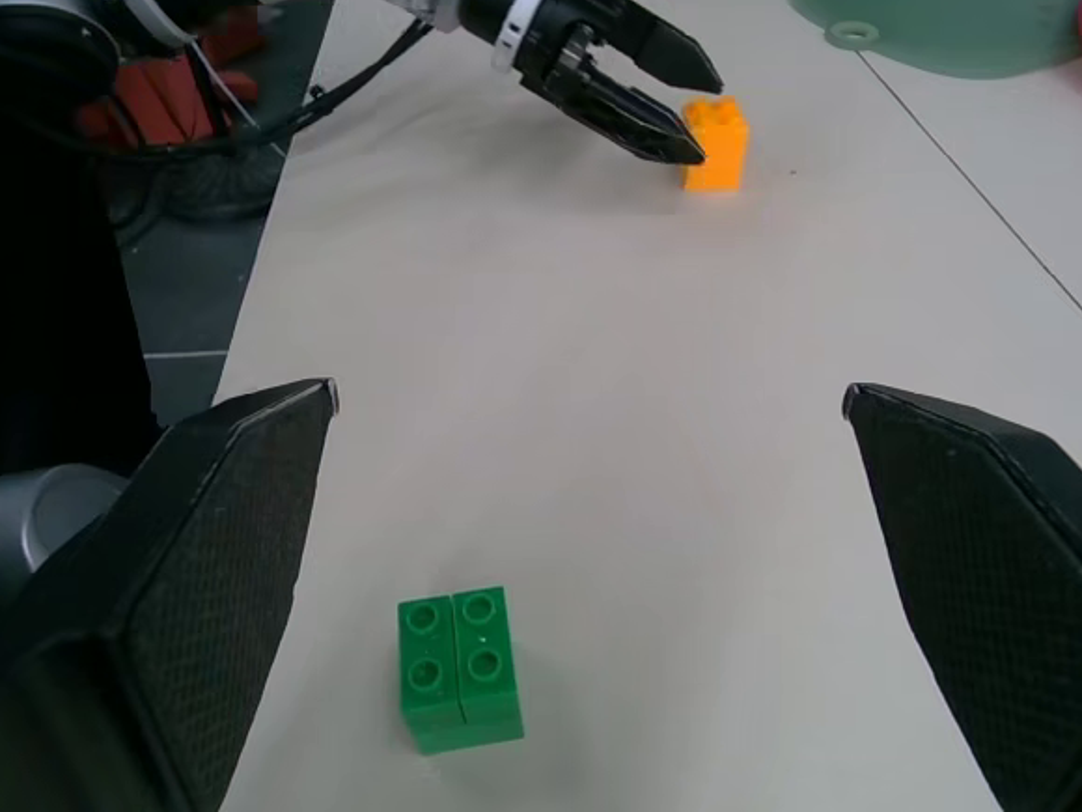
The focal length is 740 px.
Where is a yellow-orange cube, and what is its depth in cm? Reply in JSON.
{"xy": [715, 122], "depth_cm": 37.0}
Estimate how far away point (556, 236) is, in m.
0.38
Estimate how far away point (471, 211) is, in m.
0.40
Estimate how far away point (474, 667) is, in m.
0.19
